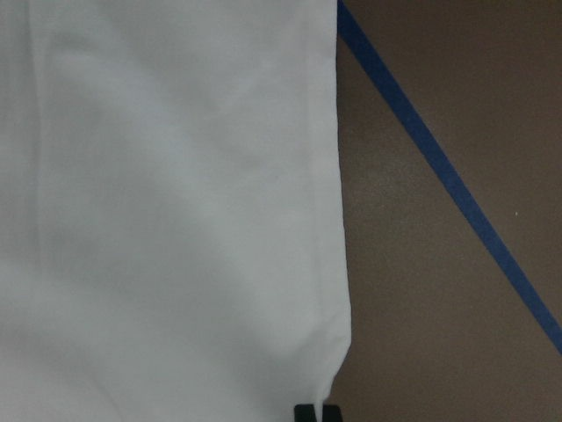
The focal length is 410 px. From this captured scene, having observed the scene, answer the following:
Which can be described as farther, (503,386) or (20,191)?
(503,386)

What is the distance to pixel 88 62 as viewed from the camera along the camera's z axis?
0.177m

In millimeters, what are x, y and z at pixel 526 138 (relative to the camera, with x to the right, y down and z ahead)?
(138, -40, 229)

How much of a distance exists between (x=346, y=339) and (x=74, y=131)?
162 mm

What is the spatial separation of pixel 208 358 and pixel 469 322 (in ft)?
0.528

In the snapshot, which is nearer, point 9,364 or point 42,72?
point 42,72

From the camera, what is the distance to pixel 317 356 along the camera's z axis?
194 mm

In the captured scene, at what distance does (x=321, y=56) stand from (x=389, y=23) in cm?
4.0

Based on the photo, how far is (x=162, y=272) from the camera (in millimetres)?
198

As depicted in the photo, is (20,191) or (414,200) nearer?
(20,191)

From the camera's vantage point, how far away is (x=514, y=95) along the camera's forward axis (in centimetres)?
22.2

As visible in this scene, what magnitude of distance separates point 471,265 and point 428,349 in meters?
0.058

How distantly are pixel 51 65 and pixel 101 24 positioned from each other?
1.10 inches

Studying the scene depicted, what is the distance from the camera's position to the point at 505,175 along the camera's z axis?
0.232 metres

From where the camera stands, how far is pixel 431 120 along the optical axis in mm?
216

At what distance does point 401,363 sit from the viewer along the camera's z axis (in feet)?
0.818

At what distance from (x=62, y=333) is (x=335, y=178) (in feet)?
0.506

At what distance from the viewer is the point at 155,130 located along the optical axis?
0.609 feet

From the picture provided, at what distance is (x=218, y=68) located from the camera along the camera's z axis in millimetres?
187

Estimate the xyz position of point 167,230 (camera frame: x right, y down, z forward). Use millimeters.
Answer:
(-55, 10, 194)

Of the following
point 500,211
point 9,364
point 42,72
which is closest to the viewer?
point 42,72

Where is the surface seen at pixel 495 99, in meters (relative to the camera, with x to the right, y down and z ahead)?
(0.116, -0.060, 0.220)

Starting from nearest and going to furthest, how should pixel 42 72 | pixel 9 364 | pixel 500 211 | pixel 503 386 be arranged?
1. pixel 42 72
2. pixel 9 364
3. pixel 500 211
4. pixel 503 386
